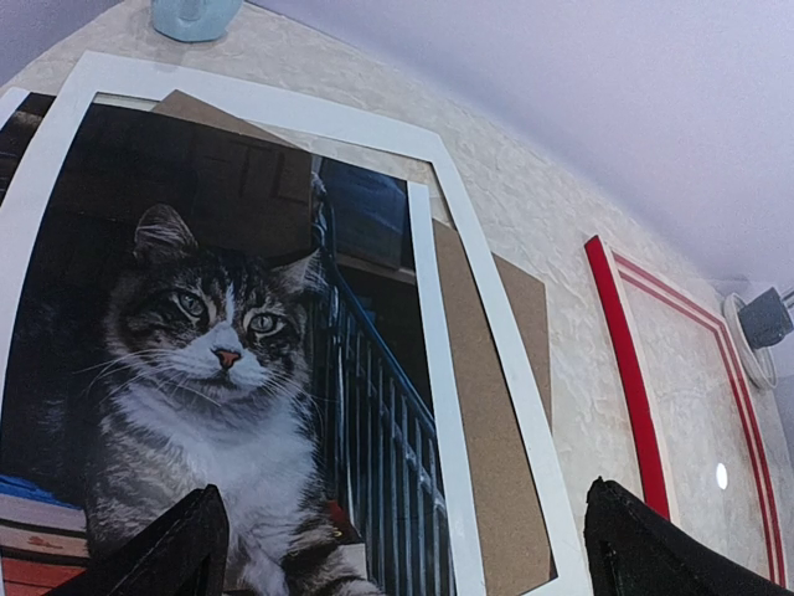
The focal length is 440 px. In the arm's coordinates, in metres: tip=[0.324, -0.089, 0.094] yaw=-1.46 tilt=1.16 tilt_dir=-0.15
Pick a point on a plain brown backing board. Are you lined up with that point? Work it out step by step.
Plain brown backing board: pixel (514, 540)
Spot straight below the gripper: (298, 537)
Error right in the picture ≈ 0.113 m
Error up in the picture ≈ 0.001 m
Picture right, in the arm's axes = (cos(yaw), sin(yaw)) = (cos(-1.46), sin(-1.46)) = (0.111, -0.994)
Picture up, in the arm's axes = (-sin(yaw), cos(yaw)) = (0.994, 0.111)
Move = error right × picture right + error up × picture up = 0.113 × (0.111, -0.994) + 0.001 × (0.994, 0.111) = (0.014, -0.112) m
Target = tip + move = (0.324, -0.089) + (0.014, -0.112) = (0.338, -0.201) m
Distance to move = √(0.014² + (-0.112)²) = 0.113 m
Lined up (within 0.02 m)? 0.113 ≥ 0.02, so no
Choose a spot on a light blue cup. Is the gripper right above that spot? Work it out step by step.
Light blue cup: pixel (194, 21)
Spot straight below the gripper: (298, 537)
Error right in the picture ≈ -0.139 m
Error up in the picture ≈ 0.307 m
Picture right, in the arm's axes = (cos(yaw), sin(yaw)) = (cos(-1.46), sin(-1.46)) = (0.111, -0.994)
Picture up, in the arm's axes = (-sin(yaw), cos(yaw)) = (0.994, 0.111)
Move = error right × picture right + error up × picture up = -0.139 × (0.111, -0.994) + 0.307 × (0.994, 0.111) = (0.290, 0.172) m
Target = tip + move = (0.324, -0.089) + (0.290, 0.172) = (0.614, 0.083) m
Distance to move = √(0.290² + 0.172²) = 0.337 m
Lined up (within 0.02 m)? 0.337 ≥ 0.02, so no
